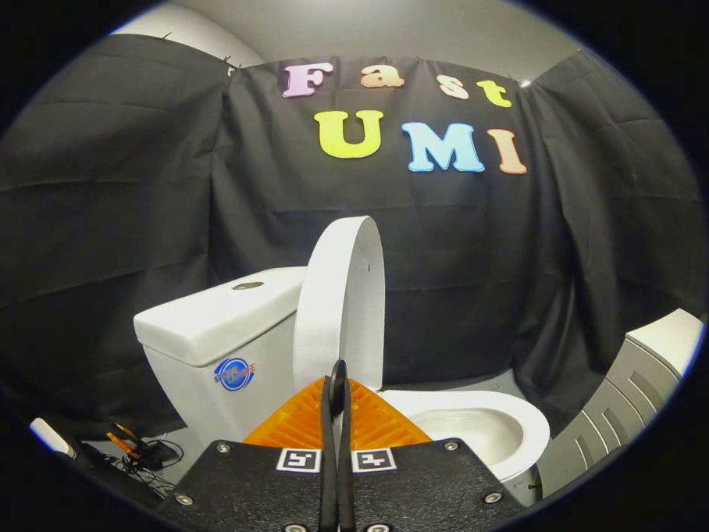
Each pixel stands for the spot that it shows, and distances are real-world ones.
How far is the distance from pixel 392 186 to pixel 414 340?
83.3cm

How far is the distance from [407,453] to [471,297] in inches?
47.67

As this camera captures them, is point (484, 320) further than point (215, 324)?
Yes

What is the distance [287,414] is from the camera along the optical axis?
9.5 centimetres

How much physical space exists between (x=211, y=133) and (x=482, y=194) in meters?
1.365

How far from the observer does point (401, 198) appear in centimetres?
113.4

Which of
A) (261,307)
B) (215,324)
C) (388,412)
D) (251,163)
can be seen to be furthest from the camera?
(251,163)

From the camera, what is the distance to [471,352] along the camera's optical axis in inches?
45.84

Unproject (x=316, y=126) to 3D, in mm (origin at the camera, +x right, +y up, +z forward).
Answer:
(-184, 827, 1124)

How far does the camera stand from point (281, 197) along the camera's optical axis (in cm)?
108.4

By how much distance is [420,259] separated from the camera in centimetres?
112.9

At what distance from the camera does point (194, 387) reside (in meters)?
0.172

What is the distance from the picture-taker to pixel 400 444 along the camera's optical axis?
7.3 cm

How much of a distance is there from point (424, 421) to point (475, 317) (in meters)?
0.852

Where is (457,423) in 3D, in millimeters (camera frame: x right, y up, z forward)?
(231, -388, 421)

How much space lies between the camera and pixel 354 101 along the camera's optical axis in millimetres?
1148

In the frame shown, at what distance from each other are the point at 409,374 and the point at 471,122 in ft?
5.243

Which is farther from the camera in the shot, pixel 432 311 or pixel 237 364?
pixel 432 311

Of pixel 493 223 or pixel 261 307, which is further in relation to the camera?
pixel 493 223

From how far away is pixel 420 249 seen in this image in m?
1.129

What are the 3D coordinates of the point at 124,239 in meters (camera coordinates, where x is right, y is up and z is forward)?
(-0.739, 0.110, 0.574)

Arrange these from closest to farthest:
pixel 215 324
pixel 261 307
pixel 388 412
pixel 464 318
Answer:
pixel 388 412 < pixel 215 324 < pixel 261 307 < pixel 464 318

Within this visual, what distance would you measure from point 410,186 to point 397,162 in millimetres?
153
